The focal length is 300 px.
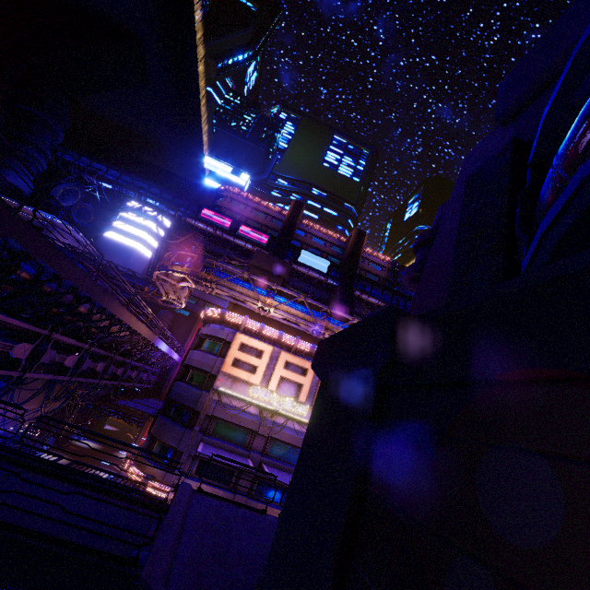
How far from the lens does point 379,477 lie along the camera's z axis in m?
3.97

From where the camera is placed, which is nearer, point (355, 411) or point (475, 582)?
point (475, 582)

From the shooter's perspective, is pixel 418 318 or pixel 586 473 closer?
pixel 586 473

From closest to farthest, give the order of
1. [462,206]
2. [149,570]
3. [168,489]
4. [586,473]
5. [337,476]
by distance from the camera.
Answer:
[586,473], [337,476], [149,570], [462,206], [168,489]

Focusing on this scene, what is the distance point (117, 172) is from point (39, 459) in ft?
207

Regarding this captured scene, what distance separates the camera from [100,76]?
56.0m

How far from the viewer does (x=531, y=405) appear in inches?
96.2

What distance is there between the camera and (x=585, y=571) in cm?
175

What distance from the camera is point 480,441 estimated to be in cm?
275

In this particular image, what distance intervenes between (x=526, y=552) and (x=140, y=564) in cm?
790

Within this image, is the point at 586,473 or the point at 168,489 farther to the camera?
the point at 168,489

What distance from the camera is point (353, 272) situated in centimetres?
6044

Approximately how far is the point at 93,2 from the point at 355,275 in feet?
219

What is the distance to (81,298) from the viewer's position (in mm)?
14633

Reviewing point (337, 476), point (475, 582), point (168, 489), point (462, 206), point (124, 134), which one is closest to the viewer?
point (475, 582)

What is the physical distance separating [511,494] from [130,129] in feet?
316

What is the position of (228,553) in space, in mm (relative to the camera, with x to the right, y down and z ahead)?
(-1590, 6153, 7020)

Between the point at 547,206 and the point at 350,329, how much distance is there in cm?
362

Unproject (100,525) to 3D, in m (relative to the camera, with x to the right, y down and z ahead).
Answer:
(-4.91, 5.82, 7.43)

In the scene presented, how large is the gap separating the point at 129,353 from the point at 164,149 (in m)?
68.7

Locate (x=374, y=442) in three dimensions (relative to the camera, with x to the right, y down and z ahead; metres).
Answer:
(1.19, 2.21, 4.40)

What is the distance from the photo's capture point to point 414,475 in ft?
11.1

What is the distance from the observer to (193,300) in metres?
58.1
